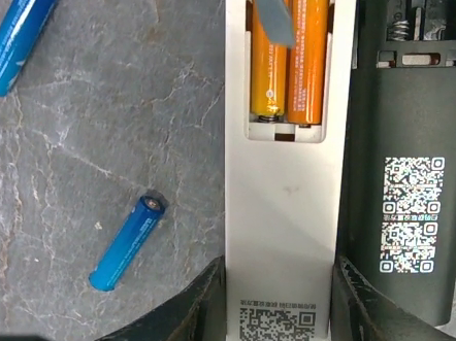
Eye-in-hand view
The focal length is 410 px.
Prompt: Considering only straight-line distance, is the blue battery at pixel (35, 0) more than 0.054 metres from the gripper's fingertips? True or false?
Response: True

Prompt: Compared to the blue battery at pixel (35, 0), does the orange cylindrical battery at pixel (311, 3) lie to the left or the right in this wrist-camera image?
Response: Right

